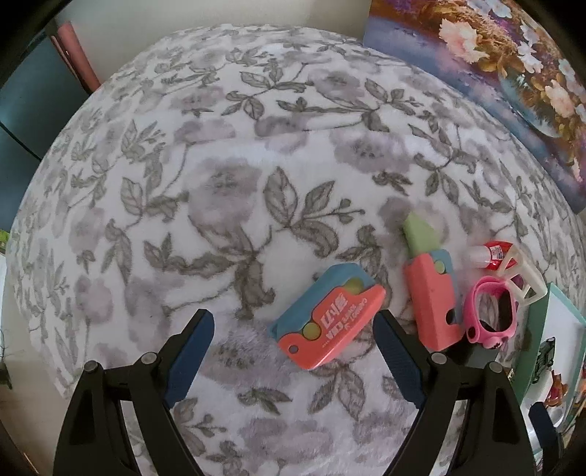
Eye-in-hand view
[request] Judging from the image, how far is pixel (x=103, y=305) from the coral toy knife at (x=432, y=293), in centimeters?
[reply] about 26.6 cm
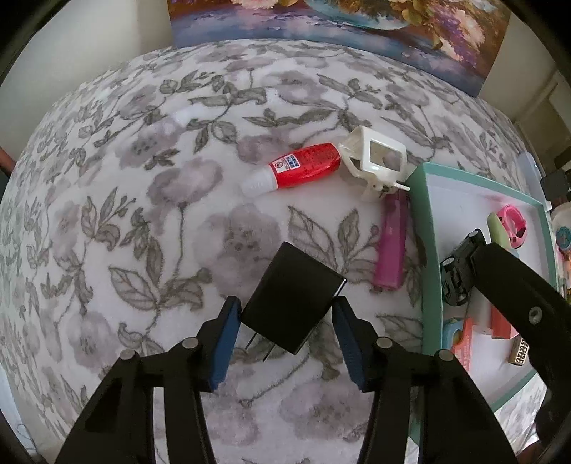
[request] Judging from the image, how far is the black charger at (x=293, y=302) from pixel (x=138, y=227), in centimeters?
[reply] about 13.6 cm
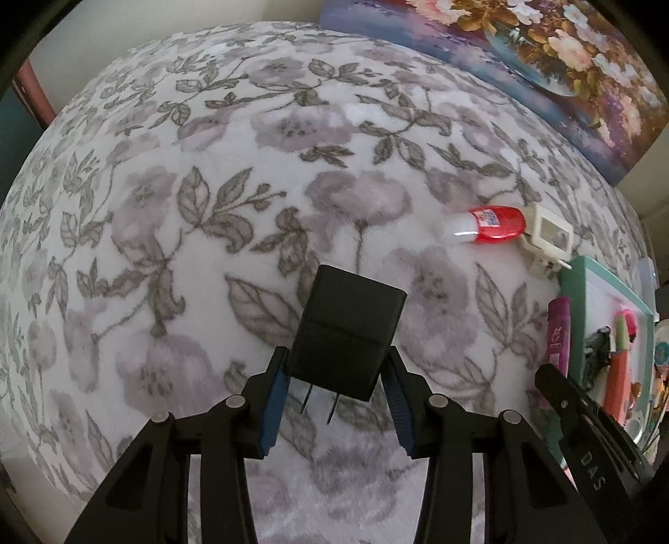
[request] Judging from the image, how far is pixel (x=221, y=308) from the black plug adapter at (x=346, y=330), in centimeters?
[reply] about 7.4 cm
